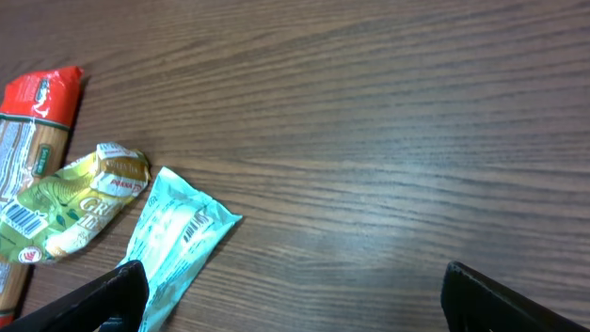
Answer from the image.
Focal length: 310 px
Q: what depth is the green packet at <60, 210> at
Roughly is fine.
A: about 249 mm
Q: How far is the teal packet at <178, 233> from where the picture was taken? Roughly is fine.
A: about 234 mm
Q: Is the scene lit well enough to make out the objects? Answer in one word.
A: Yes
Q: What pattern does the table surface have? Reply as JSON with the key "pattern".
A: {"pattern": "wood grain"}
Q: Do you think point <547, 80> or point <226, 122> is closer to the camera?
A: point <547, 80>
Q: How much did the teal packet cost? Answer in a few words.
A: Can't tell from the photo.
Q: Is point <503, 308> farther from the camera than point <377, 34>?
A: no
